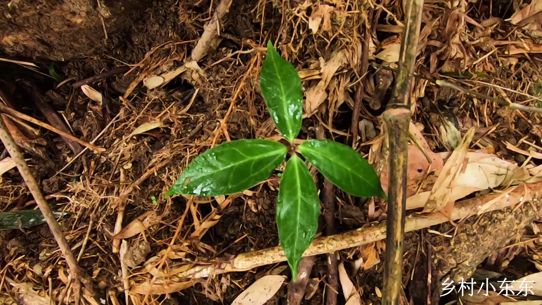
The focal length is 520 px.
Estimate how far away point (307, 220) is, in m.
0.367
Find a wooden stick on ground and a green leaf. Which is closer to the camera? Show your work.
Wooden stick on ground: pixel (370, 231), depth ≈ 44.6 cm
Green leaf: pixel (297, 210), depth ≈ 36.8 cm
Comparison: 36.8 < 44.6
Answer: green leaf
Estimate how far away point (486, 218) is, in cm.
47.5
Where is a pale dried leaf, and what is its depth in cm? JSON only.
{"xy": [447, 175], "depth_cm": 45.7}
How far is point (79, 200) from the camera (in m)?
0.484
